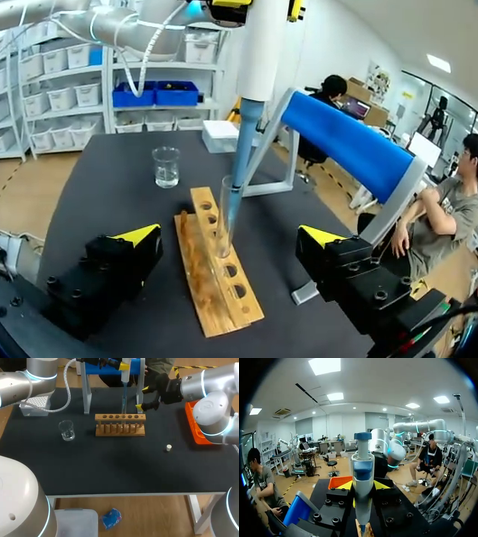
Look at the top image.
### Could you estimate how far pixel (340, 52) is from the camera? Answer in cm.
It's 243.9 centimetres away.

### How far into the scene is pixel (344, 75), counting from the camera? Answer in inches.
Roughly 108.5 inches.

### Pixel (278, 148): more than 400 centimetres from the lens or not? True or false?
False

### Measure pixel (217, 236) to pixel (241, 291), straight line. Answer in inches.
My estimate is 5.3 inches.

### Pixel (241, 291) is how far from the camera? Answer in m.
Depth: 0.273 metres.

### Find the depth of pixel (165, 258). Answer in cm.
29.6 centimetres.

